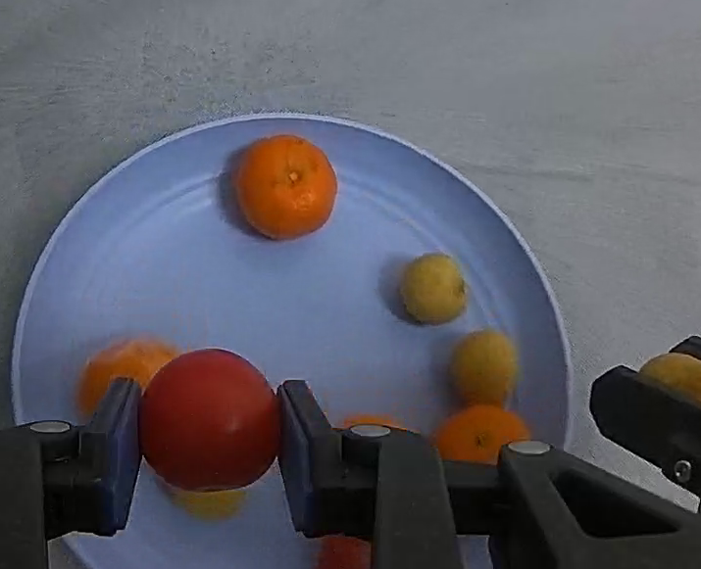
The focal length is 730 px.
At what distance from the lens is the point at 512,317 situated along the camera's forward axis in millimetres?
279

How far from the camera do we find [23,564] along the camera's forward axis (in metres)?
0.066

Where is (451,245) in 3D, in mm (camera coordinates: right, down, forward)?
(40, -15, 288)

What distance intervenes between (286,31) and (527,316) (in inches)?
6.68

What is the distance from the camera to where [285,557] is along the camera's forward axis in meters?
0.235

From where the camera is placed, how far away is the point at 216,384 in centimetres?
13.7

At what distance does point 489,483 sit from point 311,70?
0.832ft

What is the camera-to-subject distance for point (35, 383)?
21.9cm

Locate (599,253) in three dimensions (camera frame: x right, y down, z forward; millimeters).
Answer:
(114, -12, 320)

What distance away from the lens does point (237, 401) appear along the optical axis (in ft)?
0.444

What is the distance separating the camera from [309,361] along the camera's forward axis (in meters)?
0.264

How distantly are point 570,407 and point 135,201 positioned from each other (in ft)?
0.581

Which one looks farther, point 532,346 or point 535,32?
point 535,32

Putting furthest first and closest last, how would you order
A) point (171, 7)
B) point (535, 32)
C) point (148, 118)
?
point (535, 32) > point (171, 7) > point (148, 118)

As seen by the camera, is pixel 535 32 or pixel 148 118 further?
pixel 535 32

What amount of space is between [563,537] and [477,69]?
30.1 cm

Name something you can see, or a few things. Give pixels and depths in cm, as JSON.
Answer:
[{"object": "red tomato", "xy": [208, 420], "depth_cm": 13.2}, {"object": "grey cloth", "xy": [331, 27], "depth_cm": 33.3}, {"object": "orange mandarin", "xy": [284, 185], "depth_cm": 26.1}, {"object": "light blue plate", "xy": [136, 252], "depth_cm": 25.7}]

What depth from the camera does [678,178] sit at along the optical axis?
0.348 m
